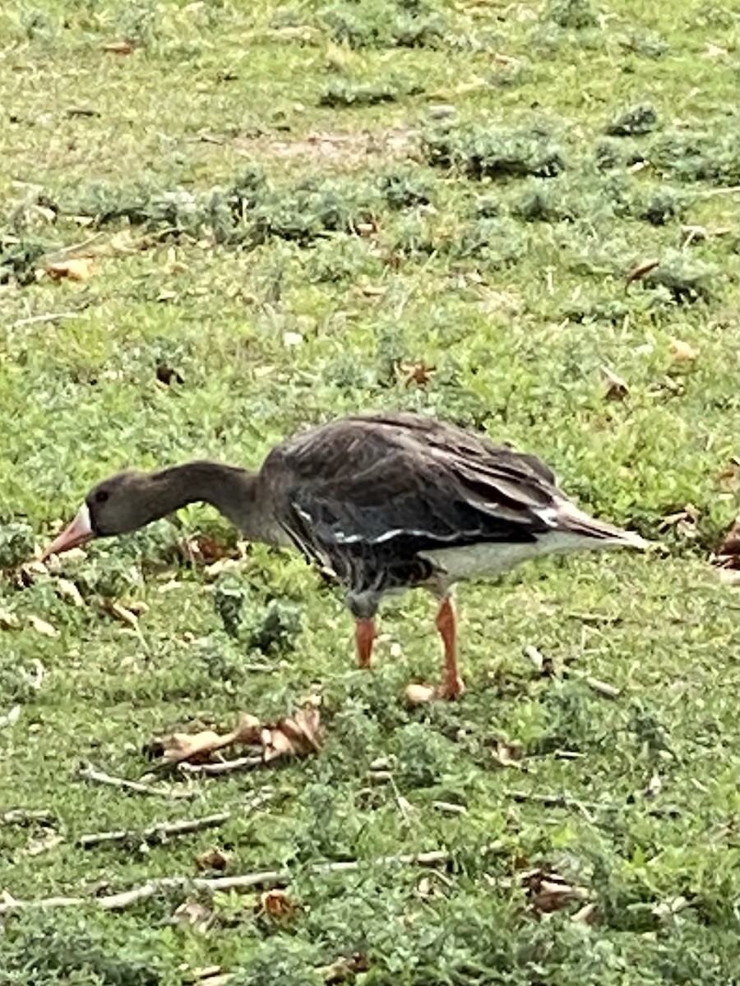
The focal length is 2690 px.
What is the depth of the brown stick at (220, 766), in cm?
673.0
